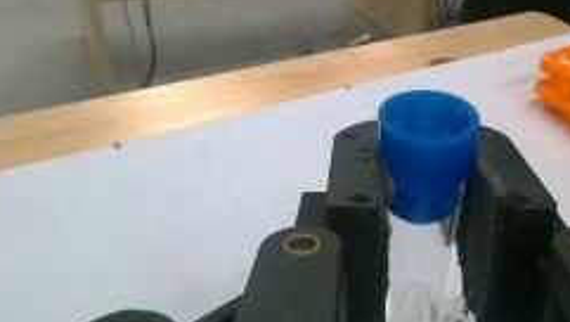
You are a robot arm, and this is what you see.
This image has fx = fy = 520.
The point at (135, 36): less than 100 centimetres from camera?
No.
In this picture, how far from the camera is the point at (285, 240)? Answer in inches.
I'd estimate 3.0 inches.
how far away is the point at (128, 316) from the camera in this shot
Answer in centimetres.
6.6 centimetres.
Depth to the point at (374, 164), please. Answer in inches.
3.7 inches, roughly.
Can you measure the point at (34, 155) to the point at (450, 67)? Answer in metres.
Somewhere around 0.373 metres.
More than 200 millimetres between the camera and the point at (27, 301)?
Yes.
